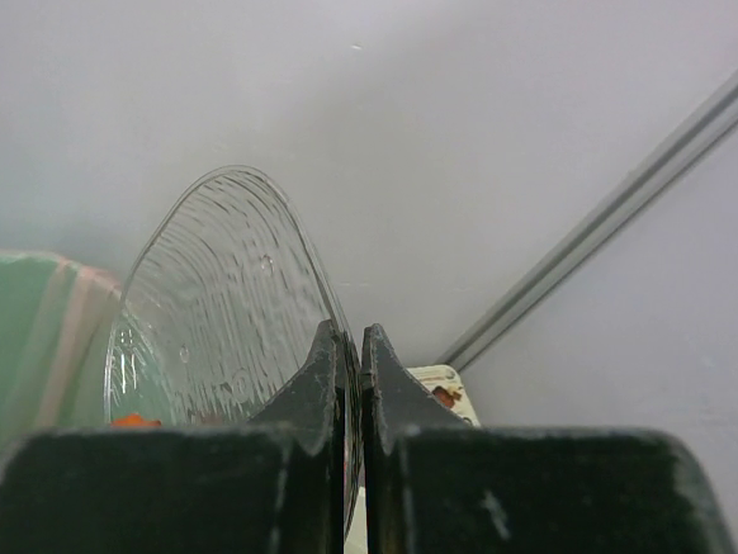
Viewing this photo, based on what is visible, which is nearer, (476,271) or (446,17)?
(446,17)

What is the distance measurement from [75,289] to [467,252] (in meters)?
0.37

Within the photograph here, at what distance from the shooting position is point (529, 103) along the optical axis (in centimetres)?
38.7

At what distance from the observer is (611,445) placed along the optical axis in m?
0.03

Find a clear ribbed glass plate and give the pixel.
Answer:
(212,312)

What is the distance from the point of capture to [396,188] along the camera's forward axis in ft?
1.35

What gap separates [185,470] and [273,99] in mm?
309

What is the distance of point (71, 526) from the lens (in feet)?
0.10

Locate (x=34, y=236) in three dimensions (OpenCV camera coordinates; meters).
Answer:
(-0.225, -0.027, 0.328)

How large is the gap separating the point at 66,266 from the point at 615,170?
18.92 inches

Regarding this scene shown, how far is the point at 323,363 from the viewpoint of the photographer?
10.9 centimetres

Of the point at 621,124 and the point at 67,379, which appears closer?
the point at 67,379

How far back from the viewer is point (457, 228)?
0.48 metres

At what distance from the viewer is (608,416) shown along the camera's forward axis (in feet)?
1.77

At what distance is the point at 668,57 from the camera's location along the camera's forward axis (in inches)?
15.68

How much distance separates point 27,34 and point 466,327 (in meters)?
0.55

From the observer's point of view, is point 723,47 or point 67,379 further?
point 723,47

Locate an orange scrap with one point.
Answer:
(129, 420)

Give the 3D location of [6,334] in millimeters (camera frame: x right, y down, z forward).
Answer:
(-204, 32, 273)
